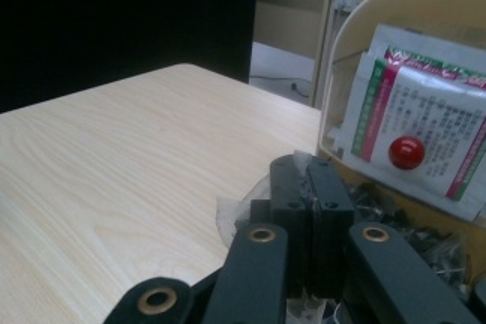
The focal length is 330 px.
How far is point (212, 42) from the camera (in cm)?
125.8
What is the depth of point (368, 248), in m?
0.07
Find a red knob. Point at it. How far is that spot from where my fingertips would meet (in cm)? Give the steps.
Where the fingertips would meet: at (293, 177), depth ≈ 11.2 cm
Red knob: at (405, 153), depth ≈ 16.2 cm
Ahead = object depth - fingertip depth = 16.2 - 11.2 = 5.0 cm
Right of the fingertips ≈ 6.0 cm
Down from the fingertips ≈ -0.9 cm
Distance = sqrt(ahead^2 + right^2 + down^2) = sqrt(5.0^2 + 6.0^2 + (-0.9)^2) = 7.9 cm
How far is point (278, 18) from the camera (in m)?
1.68
